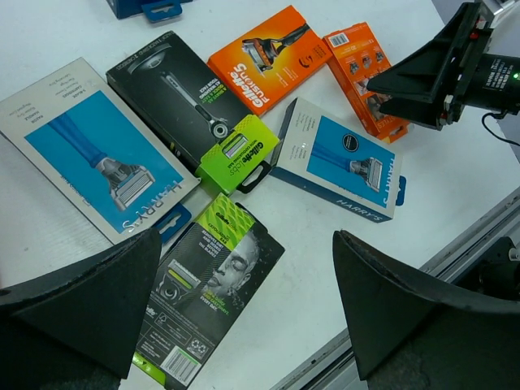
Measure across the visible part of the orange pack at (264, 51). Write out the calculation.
Physical size ≈ 9.9 cm
Opposite edges: (249, 32), (294, 88)
Size in pixels = √((294 - 249)² + (88 - 32)²) = 72 px
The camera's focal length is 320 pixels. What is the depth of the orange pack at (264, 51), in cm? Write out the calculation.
Depth = focal length · physical size / size in pixels = 320 · 9.9 / 72 = 44.0 cm
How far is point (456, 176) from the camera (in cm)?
56.8
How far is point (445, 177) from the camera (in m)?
0.558
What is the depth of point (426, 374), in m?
0.069
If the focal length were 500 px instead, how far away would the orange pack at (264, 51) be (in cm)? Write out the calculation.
Depth = focal length · physical size / size in pixels = 500 · 9.9 / 72 = 68.8 cm
